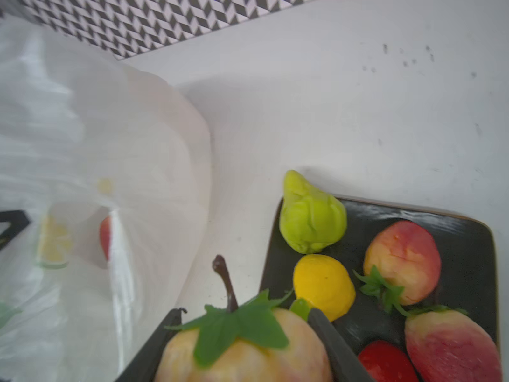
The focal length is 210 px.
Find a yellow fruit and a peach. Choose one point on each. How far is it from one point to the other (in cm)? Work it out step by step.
Yellow fruit: pixel (322, 280), depth: about 18.9 cm
Peach: pixel (402, 251), depth: about 18.1 cm
Gap across the image: about 6.9 cm
Depth gap = 18.9 - 18.1 = 0.8 cm
Total distance = sqrt(gap across the image^2 + depth gap^2) = sqrt(6.9^2 + 0.8^2) = 6.9 cm
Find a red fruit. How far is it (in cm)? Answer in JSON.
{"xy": [383, 360], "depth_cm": 16.6}
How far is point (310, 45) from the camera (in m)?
0.367
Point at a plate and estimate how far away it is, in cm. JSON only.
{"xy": [466, 289], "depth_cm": 18.3}
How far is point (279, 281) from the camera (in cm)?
24.4
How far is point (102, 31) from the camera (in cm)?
57.0
